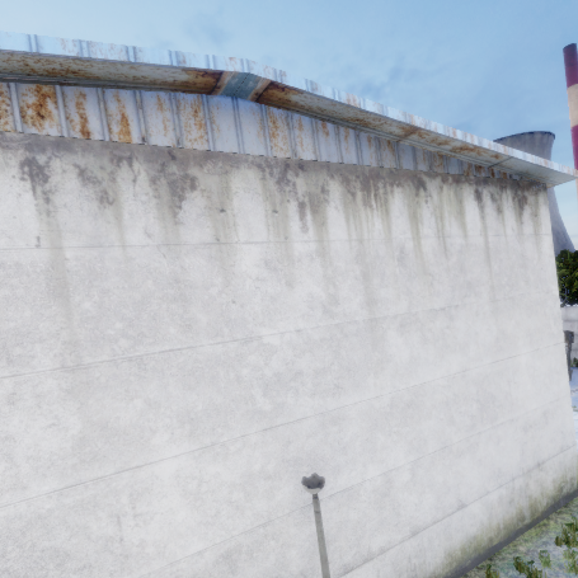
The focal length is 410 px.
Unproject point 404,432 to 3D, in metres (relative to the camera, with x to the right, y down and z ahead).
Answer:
(2.11, 2.62, 7.06)

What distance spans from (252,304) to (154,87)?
10.1 feet

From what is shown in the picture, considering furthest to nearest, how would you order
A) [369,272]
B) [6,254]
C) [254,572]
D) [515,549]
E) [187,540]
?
[515,549] → [369,272] → [254,572] → [187,540] → [6,254]

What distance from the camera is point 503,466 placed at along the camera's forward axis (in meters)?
8.25

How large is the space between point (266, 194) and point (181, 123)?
1.47 m

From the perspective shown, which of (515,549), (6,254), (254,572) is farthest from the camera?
(515,549)

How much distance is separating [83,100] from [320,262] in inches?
148

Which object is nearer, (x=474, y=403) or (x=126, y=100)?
(x=126, y=100)

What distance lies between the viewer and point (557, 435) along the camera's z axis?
9.31m

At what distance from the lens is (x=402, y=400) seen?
7127mm

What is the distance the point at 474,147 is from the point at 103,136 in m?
6.61

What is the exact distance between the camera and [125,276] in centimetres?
526

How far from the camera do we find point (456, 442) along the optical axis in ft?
25.1

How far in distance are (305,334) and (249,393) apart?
49.9 inches

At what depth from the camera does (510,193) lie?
9.36 m

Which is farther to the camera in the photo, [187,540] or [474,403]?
[474,403]

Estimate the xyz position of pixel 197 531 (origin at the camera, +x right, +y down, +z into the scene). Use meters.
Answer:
(-1.21, 3.24, 5.21)

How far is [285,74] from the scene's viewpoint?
238 inches

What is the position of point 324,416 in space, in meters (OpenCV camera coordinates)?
(0.58, 2.05, 6.33)

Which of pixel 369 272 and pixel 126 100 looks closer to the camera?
pixel 126 100

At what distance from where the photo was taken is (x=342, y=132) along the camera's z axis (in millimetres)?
7196

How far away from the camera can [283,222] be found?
6.43 metres

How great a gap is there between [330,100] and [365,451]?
5638 millimetres
